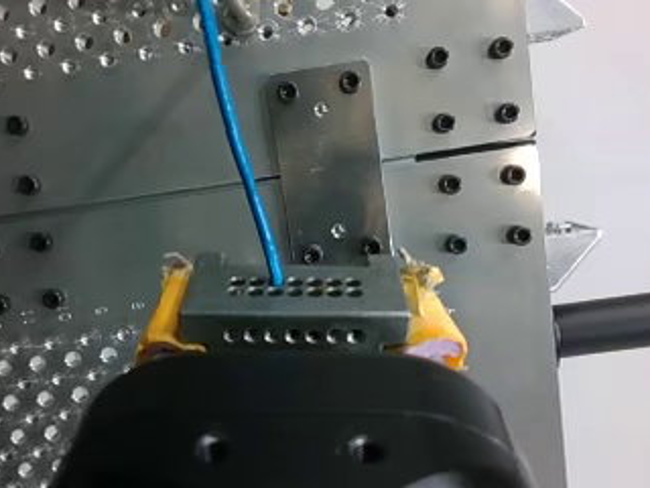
how far is the spot at column 399, row 297 from the connector located at column 291, row 291 in real life
In centimetres, please. Reply in plain English. It's about 2.2 cm.
Which of the two, the spot at column 114, row 330 or the spot at column 399, row 297, is further from the camera? Reply in plain English. I think the spot at column 114, row 330.
How far away does the connector located at column 291, row 291 sit from the point where this was shot? In centimetres, please. Reply in plain English. It's 12.3 cm away.
Tell me how far into the scene the spot at column 102, row 226 sits, measured from the camera. In centimetres, please. Reply in plain English. Estimated at 31.4 cm.
How far away does the spot at column 338, row 314 sit from the point where this was shot? In centimetres, please. Reply in plain English. That's 11.6 cm.
Camera-to-spot at column 529, row 257 range? In centimetres, please. Reply in plain English. Maybe 31.1 cm.
Could you estimate how far the spot at column 551, row 98 is from the camera? In centimetres, please. Reply in plain English. It's about 32.5 cm away.
